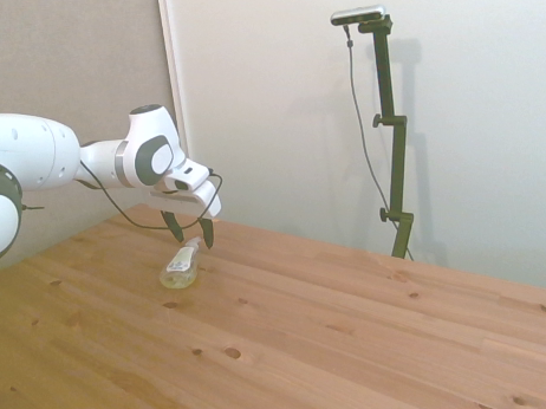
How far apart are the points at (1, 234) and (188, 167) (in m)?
0.495
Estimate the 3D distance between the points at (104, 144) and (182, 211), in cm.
23.1
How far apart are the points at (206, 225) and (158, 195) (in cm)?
12.6
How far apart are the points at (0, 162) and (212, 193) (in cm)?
46.7
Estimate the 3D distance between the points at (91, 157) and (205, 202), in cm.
24.1
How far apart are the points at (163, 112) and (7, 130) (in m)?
0.368
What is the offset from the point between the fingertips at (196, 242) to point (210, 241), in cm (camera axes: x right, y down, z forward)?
3.3, -1.0, -3.9
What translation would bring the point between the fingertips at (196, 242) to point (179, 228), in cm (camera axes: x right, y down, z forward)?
-4.2, -3.1, 1.1
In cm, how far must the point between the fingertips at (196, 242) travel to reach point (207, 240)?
5.6
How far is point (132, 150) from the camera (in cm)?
85.8
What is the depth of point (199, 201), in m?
0.971
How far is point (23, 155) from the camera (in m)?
0.614
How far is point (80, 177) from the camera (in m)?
0.886
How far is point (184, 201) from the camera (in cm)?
99.9
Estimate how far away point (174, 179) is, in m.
0.953
